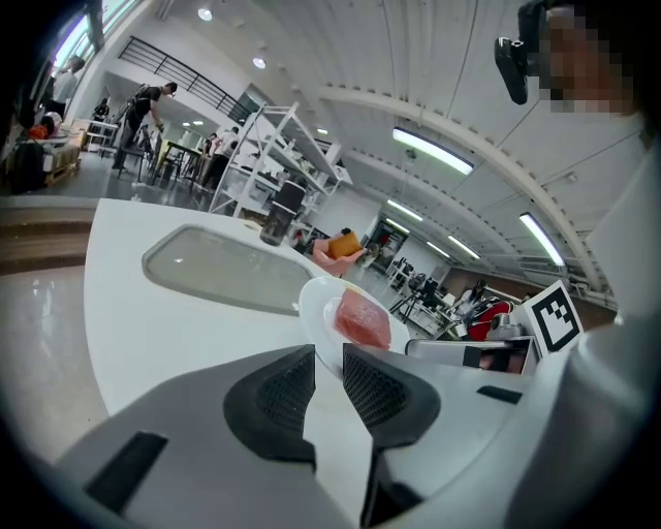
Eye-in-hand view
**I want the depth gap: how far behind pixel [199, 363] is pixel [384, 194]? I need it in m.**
About 4.23 m

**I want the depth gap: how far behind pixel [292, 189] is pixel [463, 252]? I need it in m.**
About 3.55 m

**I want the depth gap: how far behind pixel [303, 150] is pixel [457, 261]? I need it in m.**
About 1.81 m

